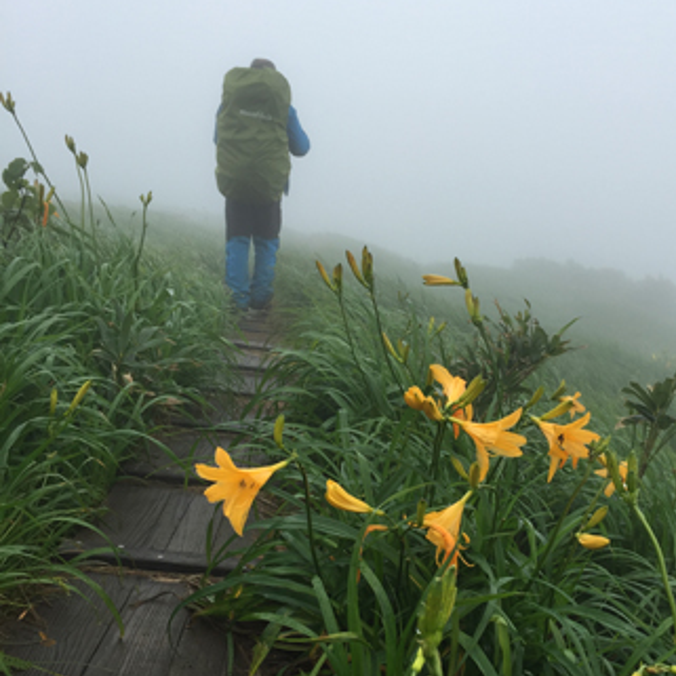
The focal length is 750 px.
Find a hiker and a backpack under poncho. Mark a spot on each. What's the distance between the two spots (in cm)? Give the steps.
Hiker: pixel (255, 173), depth ≈ 468.9 cm
Backpack under poncho: pixel (253, 135), depth ≈ 467.8 cm
Gap across the image ≈ 23.4 cm
Depth gap = 468.9 - 467.8 = 1.1 cm
Total distance = √(gap across the image² + depth gap²) = √(23.4² + 1.1²) = 23.4 cm
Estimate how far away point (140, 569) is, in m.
1.765
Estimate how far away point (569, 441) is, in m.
1.376
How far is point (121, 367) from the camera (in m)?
2.277
